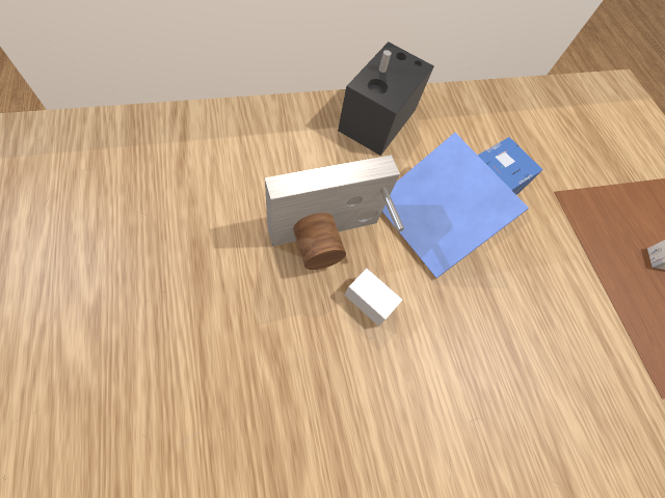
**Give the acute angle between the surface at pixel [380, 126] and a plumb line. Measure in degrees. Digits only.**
0

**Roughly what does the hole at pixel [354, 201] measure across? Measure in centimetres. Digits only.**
2

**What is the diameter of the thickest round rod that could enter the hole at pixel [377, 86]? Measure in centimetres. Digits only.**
3

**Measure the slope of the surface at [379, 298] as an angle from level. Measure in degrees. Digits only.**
0

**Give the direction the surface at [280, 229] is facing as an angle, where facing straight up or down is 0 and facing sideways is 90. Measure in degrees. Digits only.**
90

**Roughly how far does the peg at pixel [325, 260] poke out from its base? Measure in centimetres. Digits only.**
5

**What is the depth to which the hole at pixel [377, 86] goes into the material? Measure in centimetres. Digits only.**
1

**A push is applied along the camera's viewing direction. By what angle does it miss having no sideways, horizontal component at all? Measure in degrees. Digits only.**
26

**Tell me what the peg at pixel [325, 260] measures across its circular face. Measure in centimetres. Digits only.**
5

